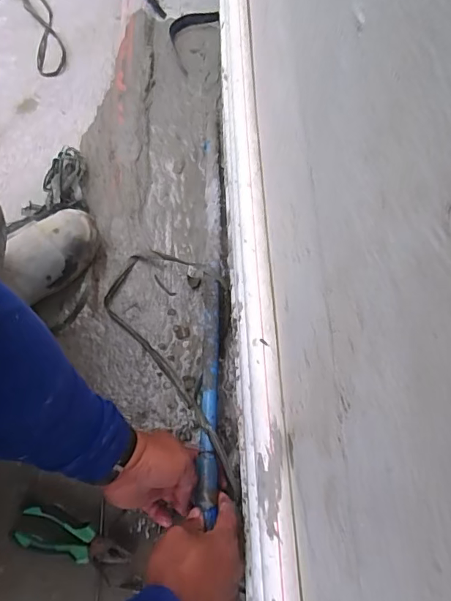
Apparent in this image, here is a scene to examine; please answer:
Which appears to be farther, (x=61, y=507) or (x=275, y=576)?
(x=61, y=507)

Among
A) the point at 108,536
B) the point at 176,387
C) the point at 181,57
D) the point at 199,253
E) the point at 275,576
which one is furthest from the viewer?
the point at 181,57

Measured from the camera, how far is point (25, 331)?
331 mm

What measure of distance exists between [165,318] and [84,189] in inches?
10.91

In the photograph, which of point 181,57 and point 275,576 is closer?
point 275,576

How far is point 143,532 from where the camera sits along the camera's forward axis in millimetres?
570

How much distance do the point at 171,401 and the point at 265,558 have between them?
1.042 feet

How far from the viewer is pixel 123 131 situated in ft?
2.537

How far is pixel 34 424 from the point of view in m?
0.356

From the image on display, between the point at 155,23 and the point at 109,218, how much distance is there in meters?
0.459

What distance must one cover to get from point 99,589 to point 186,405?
0.235 meters

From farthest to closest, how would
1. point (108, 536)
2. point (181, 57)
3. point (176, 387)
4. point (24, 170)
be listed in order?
point (181, 57) > point (24, 170) > point (176, 387) > point (108, 536)

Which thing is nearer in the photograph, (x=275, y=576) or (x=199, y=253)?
(x=275, y=576)

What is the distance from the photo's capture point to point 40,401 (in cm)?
35.1

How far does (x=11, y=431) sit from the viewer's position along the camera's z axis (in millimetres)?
348

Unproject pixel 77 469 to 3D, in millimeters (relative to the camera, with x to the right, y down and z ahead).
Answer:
(-141, 160, 429)

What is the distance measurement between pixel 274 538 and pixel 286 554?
12 mm

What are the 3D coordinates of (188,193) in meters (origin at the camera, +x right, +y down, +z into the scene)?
(-0.062, -0.178, 0.738)

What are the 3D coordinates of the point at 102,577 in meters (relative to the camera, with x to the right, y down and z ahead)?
(-0.148, 0.330, 0.548)

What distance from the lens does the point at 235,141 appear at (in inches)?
19.78

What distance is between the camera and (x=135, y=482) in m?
0.475

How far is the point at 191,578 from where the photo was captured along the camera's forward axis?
43.5cm

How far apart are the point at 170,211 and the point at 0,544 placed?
52.1cm
